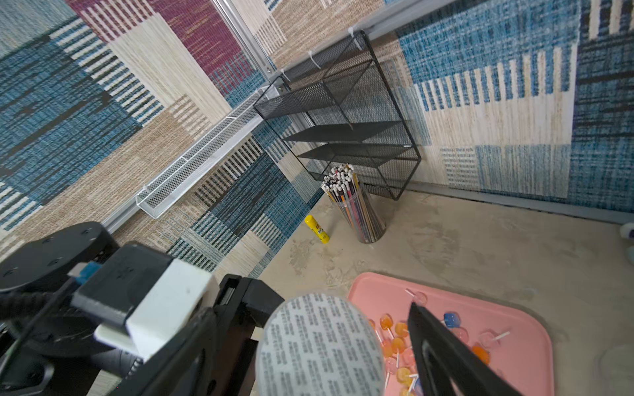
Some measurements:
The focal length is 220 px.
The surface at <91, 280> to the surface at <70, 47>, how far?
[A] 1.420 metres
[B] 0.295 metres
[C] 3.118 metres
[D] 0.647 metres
D
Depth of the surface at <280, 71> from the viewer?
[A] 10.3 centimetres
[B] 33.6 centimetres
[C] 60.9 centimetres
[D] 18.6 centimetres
C
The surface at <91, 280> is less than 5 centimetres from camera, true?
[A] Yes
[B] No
B
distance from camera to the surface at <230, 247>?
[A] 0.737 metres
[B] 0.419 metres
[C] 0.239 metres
A
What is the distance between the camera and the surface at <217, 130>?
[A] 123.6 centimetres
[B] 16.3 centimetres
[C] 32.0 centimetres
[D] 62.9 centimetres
D
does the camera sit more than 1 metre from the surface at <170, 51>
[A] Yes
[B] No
B
